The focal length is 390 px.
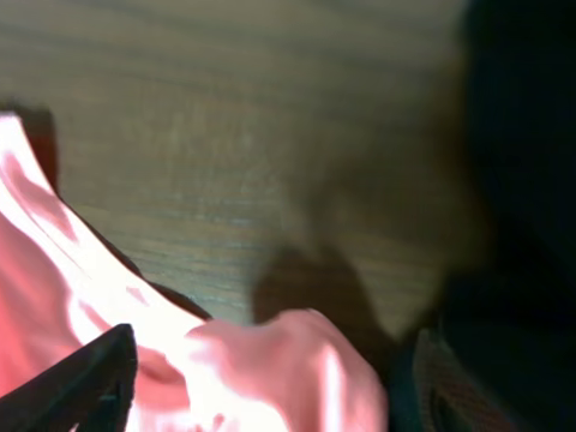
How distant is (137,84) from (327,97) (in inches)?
3.72

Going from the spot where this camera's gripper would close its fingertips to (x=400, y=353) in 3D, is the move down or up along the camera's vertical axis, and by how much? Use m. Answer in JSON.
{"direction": "down", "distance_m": 0.025}

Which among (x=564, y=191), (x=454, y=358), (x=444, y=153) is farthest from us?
(x=444, y=153)

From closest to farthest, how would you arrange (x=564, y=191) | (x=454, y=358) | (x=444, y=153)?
1. (x=454, y=358)
2. (x=564, y=191)
3. (x=444, y=153)

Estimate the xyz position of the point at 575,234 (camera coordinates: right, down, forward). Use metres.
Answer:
(0.109, 0.007, 0.150)

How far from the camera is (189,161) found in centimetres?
18.6

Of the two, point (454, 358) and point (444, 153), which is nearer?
point (454, 358)

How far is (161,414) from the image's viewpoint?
17.2cm

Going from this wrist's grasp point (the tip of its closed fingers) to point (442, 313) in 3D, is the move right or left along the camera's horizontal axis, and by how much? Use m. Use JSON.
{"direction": "right", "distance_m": 0.070}

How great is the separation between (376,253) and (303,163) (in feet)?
0.17

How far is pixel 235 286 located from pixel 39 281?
100 mm

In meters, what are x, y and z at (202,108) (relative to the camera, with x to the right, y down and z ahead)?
(-0.042, -0.052, 0.187)

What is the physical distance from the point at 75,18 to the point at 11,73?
4.5cm

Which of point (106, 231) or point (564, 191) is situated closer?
point (564, 191)

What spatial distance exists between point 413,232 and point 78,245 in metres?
0.16

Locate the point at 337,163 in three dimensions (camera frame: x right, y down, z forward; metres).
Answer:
(0.023, -0.024, 0.179)

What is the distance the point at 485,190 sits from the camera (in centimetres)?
17.1

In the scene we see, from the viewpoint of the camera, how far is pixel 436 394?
8.4cm

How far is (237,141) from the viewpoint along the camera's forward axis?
0.604ft

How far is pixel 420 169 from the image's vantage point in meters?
0.17

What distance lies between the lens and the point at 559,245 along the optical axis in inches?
6.03

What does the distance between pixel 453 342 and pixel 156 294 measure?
0.436 ft

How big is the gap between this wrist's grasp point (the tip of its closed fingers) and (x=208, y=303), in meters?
0.09

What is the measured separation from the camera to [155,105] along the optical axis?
0.19 metres

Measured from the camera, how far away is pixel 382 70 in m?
0.18

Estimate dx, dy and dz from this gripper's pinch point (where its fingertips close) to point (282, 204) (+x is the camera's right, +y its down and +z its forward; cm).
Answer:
(0.1, -4.0, 8.5)
